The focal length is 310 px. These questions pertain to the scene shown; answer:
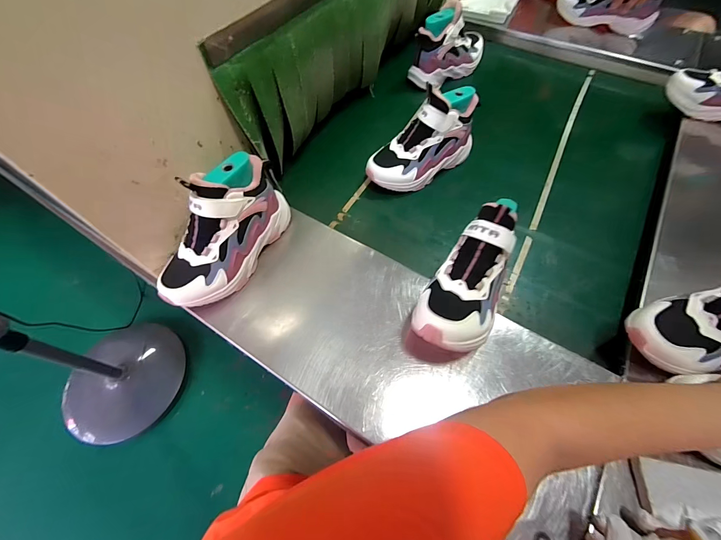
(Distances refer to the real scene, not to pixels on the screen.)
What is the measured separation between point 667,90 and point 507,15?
1.445 ft

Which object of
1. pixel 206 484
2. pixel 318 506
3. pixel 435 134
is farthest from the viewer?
pixel 206 484

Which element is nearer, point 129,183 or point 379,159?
point 129,183

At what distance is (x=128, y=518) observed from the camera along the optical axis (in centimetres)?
102.2

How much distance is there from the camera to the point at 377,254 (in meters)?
0.498

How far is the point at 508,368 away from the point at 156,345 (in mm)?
1252

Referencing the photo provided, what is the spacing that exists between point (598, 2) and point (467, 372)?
978 millimetres

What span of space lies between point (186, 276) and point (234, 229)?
9.2 cm

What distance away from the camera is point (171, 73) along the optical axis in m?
0.369

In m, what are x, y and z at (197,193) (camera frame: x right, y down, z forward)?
(-0.206, -0.096, 0.390)

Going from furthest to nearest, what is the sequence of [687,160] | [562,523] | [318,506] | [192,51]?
[687,160], [192,51], [562,523], [318,506]

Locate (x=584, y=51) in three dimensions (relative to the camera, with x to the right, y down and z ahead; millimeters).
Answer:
(593, -580, 822)

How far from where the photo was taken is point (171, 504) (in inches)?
40.70

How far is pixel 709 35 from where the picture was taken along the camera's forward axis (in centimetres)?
80.2

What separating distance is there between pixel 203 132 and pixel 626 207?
75.9 cm

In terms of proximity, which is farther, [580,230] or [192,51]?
[580,230]

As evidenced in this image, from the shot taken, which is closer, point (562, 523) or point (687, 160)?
point (562, 523)

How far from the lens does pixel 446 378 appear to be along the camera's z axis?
1.312ft

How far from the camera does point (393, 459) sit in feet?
0.631

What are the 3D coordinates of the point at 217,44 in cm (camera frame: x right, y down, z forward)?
(-17.4, -27.5, 37.8)

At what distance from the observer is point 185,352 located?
1.167 m

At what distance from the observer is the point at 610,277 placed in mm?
505
